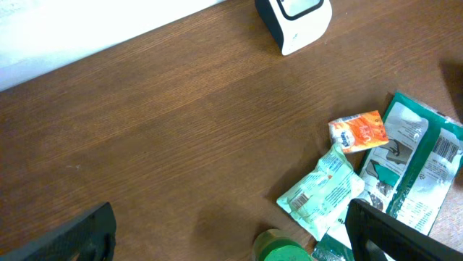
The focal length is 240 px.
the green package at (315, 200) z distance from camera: 34.0 cm
